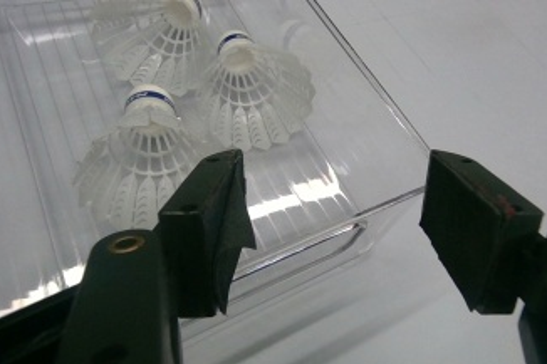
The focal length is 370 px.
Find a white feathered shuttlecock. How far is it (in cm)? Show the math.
Pixel: (255, 89)
Edges: (206, 75), (303, 121)
Size in pixels = sqrt((303 - 206)^2 + (121 - 75)^2) = 107 px
Real size ≈ 6.3 cm
Depth = focal length * real size / size in pixels = 370 * 6.3 / 107 = 21.8 cm
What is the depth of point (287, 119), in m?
0.224
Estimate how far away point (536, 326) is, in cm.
7.2
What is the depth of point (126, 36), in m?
0.218
